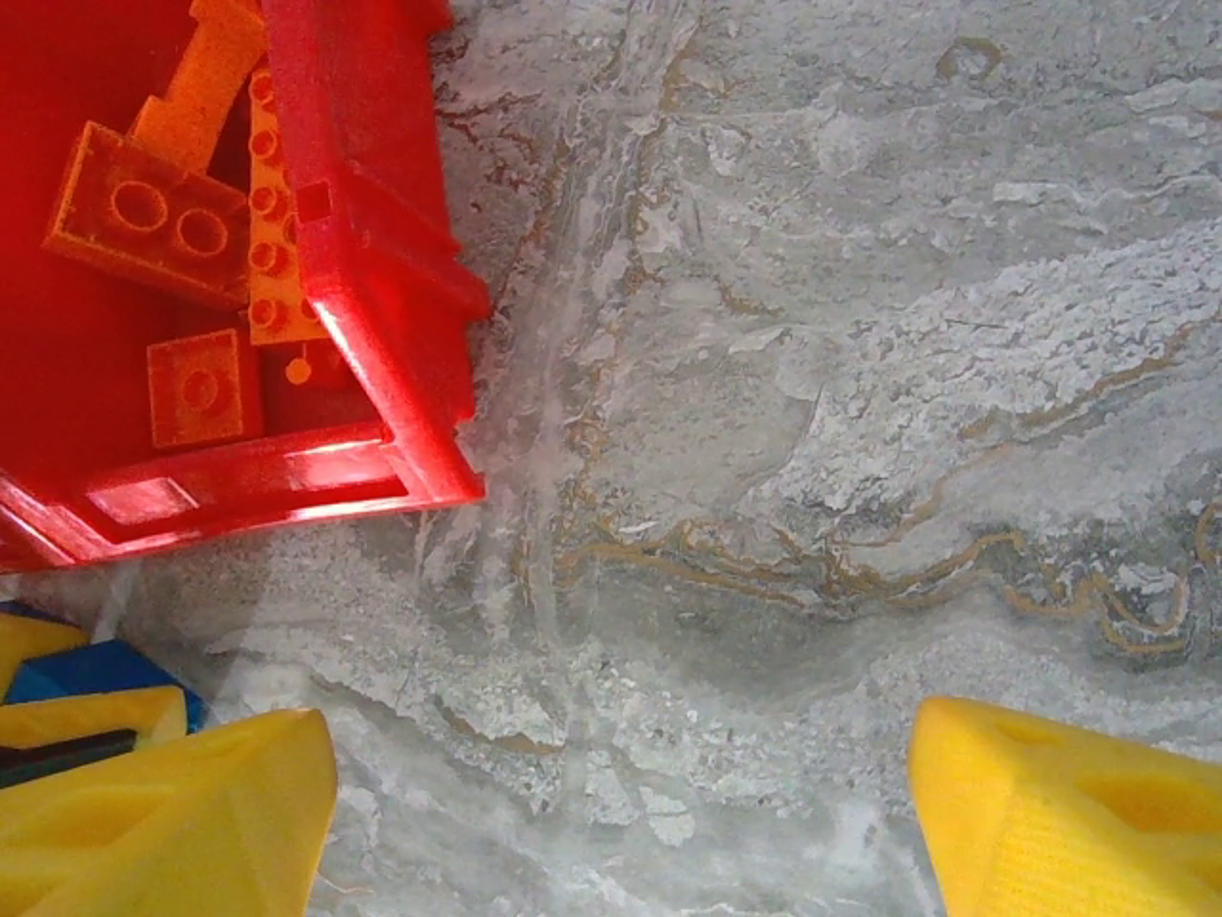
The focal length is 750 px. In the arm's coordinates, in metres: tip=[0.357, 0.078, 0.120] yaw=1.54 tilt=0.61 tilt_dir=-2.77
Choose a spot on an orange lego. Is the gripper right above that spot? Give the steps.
Orange lego: at (201, 377)
Where the gripper would land: (726, 637)
Error right in the image ≈ -0.148 m
Error up in the image ≈ 0.075 m
Image right, in the arm's axes = (cos(yaw), sin(yaw)) = (cos(1.54), sin(1.54)) = (0.031, 1.000)
Image up, in the arm's axes = (-sin(yaw), cos(yaw)) = (-1.000, 0.031)
Move = error right × image right + error up × image up = -0.148 × (0.031, 1.000) + 0.075 × (-1.000, 0.031) = (-0.080, -0.146) m
Target = tip + move = (0.357, 0.078) + (-0.080, -0.146) = (0.277, -0.068) m
Length of the move = √((-0.080)² + (-0.146)²) = 0.166 m
Lined up (within 0.02 m)? 0.166 ≥ 0.02, so no
